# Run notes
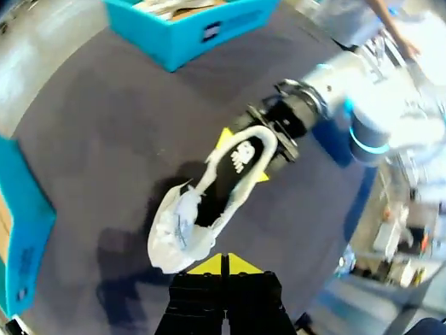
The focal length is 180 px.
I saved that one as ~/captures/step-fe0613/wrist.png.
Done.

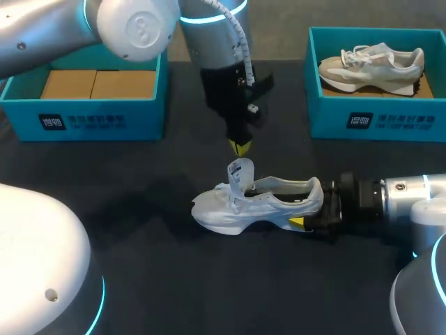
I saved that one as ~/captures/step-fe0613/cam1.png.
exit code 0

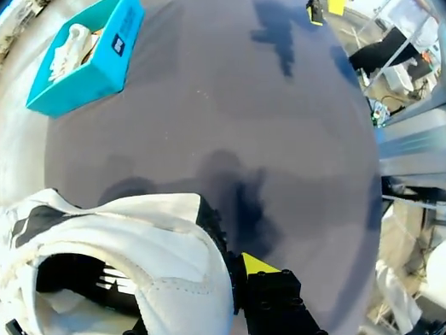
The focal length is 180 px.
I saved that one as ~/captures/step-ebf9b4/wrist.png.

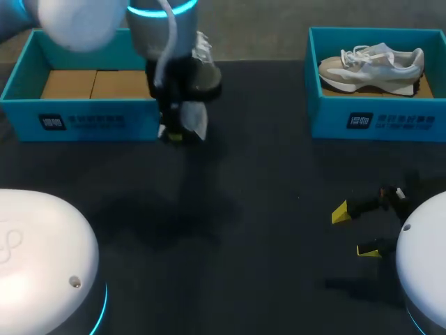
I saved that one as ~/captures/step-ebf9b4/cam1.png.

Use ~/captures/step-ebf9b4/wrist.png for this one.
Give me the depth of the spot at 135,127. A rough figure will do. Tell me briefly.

Roughly 36 centimeters.

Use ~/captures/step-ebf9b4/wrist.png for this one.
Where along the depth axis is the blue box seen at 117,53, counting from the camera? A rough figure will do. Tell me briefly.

Close to 32 centimeters.

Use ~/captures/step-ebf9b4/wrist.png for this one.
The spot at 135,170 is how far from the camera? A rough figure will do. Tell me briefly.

35 centimeters, roughly.

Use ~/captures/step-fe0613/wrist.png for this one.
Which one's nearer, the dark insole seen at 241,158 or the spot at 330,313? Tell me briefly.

The dark insole seen at 241,158 is nearer the lens.

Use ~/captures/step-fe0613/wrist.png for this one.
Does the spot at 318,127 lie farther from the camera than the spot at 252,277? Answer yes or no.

yes

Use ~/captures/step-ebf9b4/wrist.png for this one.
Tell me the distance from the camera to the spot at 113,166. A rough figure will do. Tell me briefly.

I'd estimate 35 centimeters.

